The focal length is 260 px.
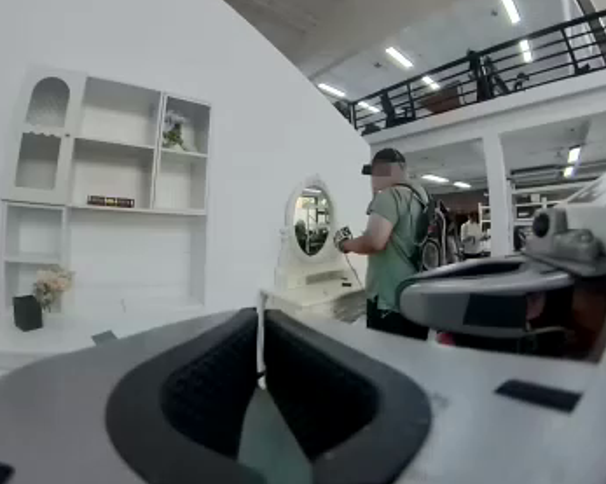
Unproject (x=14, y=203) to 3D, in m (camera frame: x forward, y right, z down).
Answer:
(0.723, -1.206, -0.089)

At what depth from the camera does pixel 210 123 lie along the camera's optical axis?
1303mm

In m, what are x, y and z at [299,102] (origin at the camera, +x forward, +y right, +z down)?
(2.045, -0.003, -1.184)

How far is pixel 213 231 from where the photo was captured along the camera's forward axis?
162.4 centimetres

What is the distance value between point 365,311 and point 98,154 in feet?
6.709

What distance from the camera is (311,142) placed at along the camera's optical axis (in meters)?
2.150

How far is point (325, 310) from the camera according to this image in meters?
1.704

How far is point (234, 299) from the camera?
1.775 metres

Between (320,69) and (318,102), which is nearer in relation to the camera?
(318,102)

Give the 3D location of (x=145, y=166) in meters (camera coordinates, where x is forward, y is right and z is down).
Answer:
(1.297, -0.899, -0.405)

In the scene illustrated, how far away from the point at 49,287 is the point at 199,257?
2.575 ft

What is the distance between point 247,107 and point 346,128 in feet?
3.834

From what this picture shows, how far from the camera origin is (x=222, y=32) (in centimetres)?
150.1

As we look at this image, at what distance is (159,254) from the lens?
141.3cm

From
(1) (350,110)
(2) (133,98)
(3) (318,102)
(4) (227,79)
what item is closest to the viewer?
(2) (133,98)

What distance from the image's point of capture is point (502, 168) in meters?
3.079

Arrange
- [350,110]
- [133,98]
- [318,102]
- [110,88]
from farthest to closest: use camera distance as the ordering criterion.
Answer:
1. [350,110]
2. [318,102]
3. [133,98]
4. [110,88]

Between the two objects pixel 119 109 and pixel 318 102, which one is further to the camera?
pixel 318 102

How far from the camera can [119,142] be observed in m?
0.999

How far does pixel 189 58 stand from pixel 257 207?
115.1 centimetres

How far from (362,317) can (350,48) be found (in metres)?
5.243

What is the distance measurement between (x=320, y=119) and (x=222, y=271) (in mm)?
1568

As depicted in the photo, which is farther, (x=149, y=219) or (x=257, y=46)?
(x=257, y=46)
